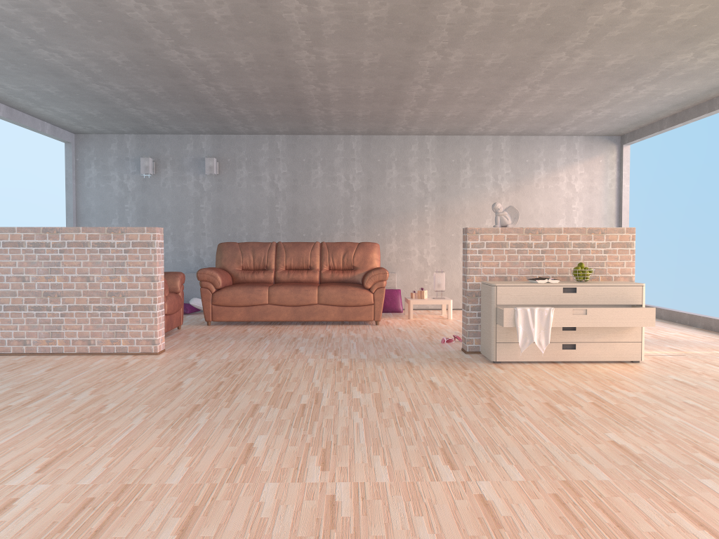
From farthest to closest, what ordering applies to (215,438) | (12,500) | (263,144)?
(263,144), (215,438), (12,500)

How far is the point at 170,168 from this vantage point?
28.6 ft

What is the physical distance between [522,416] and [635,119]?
226 inches

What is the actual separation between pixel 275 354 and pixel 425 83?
2956mm

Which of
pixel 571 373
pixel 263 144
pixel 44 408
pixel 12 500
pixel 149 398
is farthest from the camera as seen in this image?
pixel 263 144

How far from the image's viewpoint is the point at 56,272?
511 centimetres

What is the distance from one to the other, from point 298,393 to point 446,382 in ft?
3.27

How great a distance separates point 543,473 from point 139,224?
295 inches

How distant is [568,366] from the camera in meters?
4.67

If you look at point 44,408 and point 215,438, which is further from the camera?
point 44,408

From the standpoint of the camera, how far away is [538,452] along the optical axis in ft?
8.86

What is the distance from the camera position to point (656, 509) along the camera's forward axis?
211cm

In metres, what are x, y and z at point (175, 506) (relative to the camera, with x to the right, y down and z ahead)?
(-0.63, 0.81, 2.14)

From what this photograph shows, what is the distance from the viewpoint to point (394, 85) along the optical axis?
609 cm

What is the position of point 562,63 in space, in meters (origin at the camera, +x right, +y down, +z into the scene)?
(1.75, -1.77, 5.35)

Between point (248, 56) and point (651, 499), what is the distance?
4376 millimetres

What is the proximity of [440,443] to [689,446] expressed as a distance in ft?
3.62

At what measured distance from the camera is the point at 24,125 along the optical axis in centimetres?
739

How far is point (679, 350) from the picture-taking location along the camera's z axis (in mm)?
5374

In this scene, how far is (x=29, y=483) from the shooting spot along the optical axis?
234cm

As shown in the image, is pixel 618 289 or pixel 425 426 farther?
pixel 618 289

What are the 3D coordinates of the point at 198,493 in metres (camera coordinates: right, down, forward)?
(-0.58, 0.81, 2.25)

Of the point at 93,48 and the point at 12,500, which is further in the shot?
the point at 93,48
